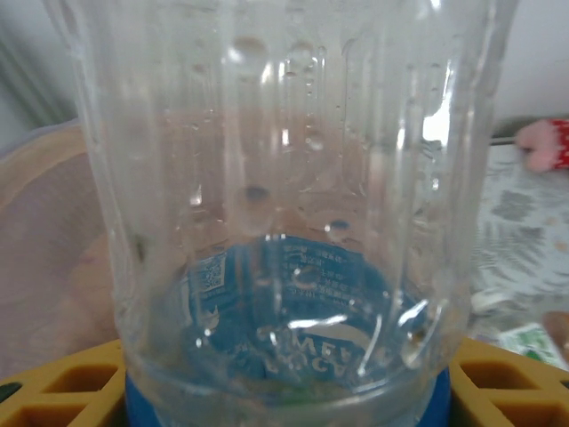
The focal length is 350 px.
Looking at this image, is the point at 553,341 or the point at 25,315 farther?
the point at 553,341

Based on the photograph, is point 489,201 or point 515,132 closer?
point 489,201

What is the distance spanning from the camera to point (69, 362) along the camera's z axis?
0.237ft

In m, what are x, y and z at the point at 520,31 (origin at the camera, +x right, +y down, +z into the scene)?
(0.338, -0.257, 0.489)

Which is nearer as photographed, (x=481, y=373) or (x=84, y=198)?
(x=481, y=373)

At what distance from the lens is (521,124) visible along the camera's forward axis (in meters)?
0.649

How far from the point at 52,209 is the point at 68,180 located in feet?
0.080

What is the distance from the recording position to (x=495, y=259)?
0.500m

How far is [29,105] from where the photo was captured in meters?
0.476

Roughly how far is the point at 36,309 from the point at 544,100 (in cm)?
77.5

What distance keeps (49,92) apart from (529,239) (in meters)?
0.748

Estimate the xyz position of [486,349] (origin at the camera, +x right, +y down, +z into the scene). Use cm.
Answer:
(4.4, 2.9, 7.4)

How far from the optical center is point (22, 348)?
22.7 cm

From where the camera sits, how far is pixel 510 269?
492 mm

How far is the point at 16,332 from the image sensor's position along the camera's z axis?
22.3cm

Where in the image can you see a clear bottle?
[284, 222]

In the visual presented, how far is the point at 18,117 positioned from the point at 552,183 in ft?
2.640

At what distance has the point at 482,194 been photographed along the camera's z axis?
1.835ft
